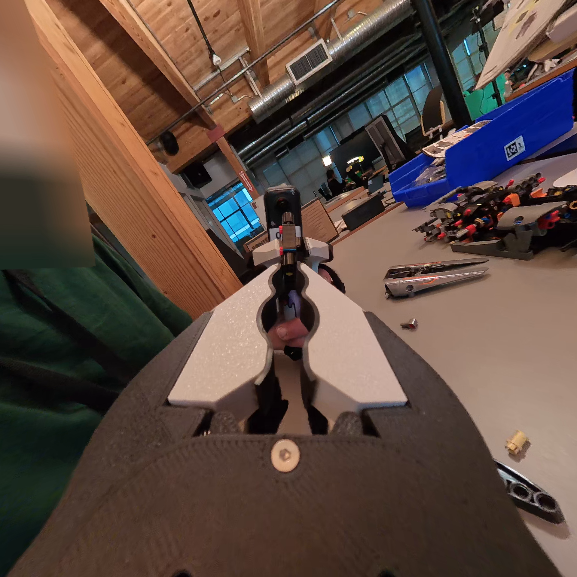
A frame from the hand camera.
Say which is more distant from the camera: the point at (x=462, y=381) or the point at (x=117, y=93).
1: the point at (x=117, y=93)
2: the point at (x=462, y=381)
1
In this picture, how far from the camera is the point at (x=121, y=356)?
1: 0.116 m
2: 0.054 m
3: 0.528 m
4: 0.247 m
4
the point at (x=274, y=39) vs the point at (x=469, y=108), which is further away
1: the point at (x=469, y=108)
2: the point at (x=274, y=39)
2
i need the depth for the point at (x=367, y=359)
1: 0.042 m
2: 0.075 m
2
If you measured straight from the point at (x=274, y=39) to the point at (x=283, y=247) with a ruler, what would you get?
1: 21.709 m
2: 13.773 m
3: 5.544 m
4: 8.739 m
3
